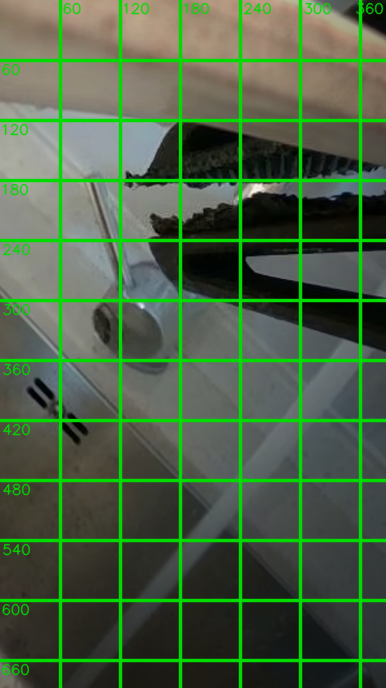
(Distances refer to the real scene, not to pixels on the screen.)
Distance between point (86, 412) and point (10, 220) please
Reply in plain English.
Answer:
~0.153 m
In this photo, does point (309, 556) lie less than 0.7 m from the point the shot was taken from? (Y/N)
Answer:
Y
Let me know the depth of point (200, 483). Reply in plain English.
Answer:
Roughly 0.505 m.
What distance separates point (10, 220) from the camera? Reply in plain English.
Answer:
Close to 0.571 m.
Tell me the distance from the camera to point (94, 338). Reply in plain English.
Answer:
Approximately 0.527 m.
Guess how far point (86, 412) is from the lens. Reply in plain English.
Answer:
Somewhere near 0.523 m.
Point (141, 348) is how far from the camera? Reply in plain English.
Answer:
Approximately 0.544 m.
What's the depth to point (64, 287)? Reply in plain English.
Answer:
Around 0.550 m.
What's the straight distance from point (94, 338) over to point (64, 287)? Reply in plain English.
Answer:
Best guess: 0.048 m.
